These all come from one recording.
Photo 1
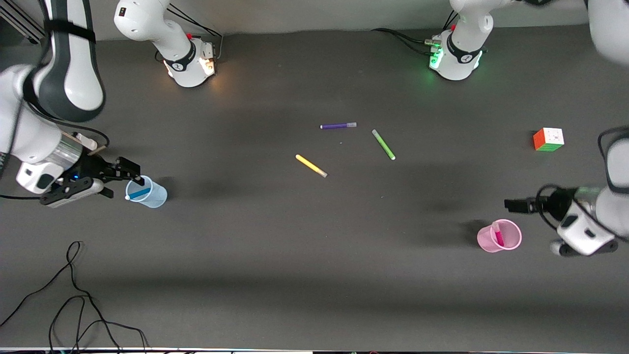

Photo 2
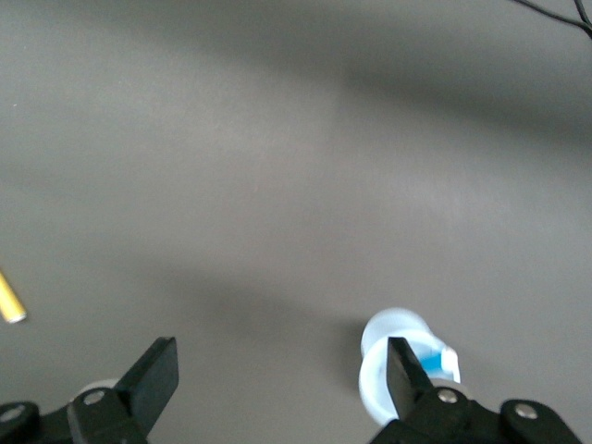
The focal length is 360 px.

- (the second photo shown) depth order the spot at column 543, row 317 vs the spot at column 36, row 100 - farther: the spot at column 36, row 100
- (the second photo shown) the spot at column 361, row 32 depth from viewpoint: 435 mm
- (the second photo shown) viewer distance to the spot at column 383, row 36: 431 mm
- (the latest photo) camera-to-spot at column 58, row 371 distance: 494 mm
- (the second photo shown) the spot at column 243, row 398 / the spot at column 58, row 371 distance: 268 mm
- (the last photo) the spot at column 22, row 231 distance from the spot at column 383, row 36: 554 mm
